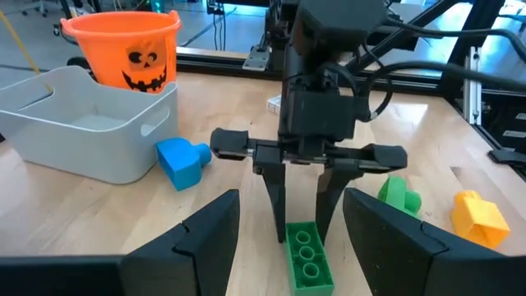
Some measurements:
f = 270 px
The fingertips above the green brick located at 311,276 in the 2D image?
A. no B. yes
B.

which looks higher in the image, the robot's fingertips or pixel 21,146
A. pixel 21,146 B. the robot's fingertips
A.

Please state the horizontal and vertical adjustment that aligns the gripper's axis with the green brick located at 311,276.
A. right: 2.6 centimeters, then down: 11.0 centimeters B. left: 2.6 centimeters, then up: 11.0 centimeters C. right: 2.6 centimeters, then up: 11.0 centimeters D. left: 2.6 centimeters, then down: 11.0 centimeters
A.

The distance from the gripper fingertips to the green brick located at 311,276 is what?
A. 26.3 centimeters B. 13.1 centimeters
B.

